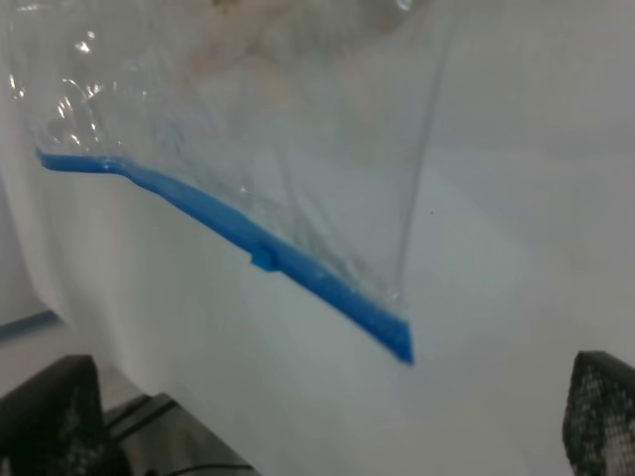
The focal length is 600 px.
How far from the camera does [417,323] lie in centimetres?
25.7

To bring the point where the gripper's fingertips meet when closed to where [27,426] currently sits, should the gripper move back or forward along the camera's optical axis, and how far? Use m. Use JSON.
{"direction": "back", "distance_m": 0.022}

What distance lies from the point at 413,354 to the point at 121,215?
0.991 ft

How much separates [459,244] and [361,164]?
5.6 centimetres

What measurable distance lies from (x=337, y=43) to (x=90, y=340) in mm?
516

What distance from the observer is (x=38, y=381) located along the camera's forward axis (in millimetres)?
103

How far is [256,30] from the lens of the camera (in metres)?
0.283

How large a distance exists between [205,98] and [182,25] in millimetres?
41

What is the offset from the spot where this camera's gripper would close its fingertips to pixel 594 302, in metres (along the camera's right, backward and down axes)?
(0.084, -0.071, -0.010)

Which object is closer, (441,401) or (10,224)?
(441,401)

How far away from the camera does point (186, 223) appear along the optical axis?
400mm

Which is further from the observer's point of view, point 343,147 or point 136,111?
point 136,111

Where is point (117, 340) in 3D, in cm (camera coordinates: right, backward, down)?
(-19.3, -58.1, 9.7)

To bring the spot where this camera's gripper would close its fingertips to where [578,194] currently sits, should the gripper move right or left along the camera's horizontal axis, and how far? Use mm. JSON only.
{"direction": "right", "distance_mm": 77}

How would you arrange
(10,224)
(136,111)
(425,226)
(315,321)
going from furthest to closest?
(10,224)
(136,111)
(315,321)
(425,226)

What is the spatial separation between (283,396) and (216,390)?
3.54 inches

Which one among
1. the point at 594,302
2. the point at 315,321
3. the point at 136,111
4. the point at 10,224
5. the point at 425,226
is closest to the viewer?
the point at 594,302

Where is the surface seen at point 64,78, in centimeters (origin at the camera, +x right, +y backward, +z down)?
(-20.4, -48.9, -12.8)

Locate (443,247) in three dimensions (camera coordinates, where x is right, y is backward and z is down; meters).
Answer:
(0.048, -0.234, 0.003)

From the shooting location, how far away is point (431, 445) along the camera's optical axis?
27.3 centimetres

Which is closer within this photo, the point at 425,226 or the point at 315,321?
the point at 425,226

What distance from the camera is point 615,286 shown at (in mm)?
185

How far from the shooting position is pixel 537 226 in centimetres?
20.0

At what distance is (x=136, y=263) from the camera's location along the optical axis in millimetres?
487

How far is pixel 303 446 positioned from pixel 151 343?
0.669 ft

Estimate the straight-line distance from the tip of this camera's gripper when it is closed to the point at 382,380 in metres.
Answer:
0.173

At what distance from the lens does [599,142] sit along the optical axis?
0.580ft
